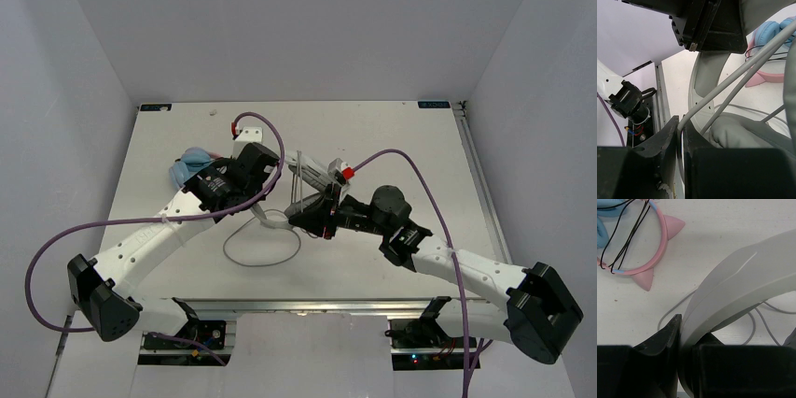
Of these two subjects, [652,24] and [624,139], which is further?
[652,24]

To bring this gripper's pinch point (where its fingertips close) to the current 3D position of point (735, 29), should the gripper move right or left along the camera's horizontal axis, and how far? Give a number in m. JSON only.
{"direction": "right", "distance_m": 0.059}

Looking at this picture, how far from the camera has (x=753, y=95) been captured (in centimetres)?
43.0

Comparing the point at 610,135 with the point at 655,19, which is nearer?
the point at 610,135

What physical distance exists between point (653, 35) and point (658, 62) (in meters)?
0.12

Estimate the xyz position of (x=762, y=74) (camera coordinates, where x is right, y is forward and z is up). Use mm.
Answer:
(169, 425, 64)

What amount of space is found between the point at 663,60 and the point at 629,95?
33.1cm

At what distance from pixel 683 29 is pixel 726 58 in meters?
0.08

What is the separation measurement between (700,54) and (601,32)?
0.57 m

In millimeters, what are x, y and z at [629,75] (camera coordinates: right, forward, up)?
(-303, 723, 110)

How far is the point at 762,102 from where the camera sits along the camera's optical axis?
0.41 metres

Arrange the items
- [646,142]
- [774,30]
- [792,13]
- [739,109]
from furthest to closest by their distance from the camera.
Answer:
[792,13] → [774,30] → [739,109] → [646,142]

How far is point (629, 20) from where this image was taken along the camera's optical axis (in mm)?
591

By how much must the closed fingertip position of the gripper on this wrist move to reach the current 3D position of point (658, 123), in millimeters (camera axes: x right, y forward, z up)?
(-104, 346, -55)

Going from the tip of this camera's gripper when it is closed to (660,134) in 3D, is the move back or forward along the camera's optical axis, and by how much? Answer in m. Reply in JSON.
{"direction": "back", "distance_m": 0.052}

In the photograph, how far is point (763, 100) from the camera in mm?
410

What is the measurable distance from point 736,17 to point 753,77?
0.28 m

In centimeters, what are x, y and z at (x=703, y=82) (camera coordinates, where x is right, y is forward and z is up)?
(0.9, 20.6, 2.2)

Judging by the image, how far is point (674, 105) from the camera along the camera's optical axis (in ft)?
1.67

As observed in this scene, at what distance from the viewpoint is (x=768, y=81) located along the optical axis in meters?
0.44

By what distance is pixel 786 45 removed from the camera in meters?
0.49

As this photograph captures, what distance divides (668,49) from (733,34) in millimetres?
564

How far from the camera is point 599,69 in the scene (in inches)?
14.42

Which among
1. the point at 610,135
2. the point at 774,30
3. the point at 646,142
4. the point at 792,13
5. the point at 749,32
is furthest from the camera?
the point at 792,13

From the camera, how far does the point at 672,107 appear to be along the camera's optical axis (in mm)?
505

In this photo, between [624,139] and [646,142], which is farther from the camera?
[624,139]

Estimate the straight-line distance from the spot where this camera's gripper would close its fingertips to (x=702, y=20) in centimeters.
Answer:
9.5
